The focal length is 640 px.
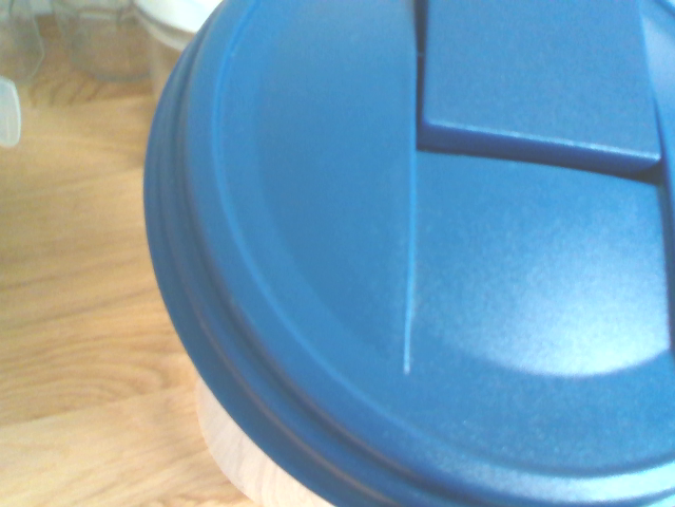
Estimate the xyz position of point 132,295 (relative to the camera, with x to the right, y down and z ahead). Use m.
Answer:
(-0.120, 0.028, 0.374)

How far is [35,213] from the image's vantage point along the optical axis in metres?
0.393

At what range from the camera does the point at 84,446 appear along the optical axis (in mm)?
324

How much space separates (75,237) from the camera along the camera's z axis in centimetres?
38.9

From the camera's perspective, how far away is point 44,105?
0.439 metres

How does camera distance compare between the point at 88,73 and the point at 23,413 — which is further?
the point at 88,73

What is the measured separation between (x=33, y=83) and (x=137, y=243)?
15.3 centimetres

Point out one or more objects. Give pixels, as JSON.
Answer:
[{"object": "blue lid", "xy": [443, 264]}]

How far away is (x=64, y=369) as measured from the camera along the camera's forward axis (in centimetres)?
34.4

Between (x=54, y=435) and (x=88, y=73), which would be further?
(x=88, y=73)

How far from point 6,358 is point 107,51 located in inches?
8.64

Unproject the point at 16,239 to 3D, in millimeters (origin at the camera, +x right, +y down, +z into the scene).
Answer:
(-190, -5, 381)

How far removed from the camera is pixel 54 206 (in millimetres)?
398

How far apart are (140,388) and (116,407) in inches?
0.59

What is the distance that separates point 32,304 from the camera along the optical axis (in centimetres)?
36.1

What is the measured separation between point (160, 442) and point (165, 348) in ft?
0.172

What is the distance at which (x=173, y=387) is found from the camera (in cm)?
34.8
